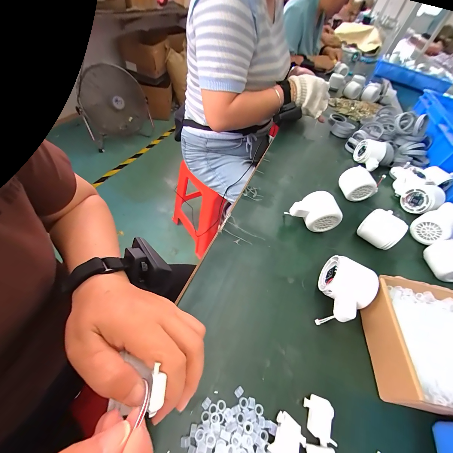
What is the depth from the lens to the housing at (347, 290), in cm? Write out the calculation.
Opposite edges: (343, 256), (343, 322)
True span across the line of sight ≈ 8.9 cm
Span in the image = 322 - 256 = 66 px
Focal length ≈ 200 px
Depth = focal length * true span / span in the image = 200 * 8.9 / 66 = 27.0 cm
